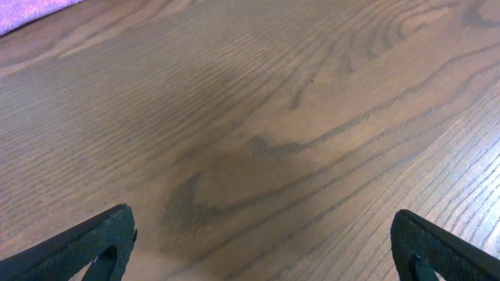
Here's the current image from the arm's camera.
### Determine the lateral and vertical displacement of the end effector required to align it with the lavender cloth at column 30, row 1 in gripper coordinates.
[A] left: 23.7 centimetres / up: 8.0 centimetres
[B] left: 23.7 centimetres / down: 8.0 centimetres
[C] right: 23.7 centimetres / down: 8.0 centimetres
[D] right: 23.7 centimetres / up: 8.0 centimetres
A

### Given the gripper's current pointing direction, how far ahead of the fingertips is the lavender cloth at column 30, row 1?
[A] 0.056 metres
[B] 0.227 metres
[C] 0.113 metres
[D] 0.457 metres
B

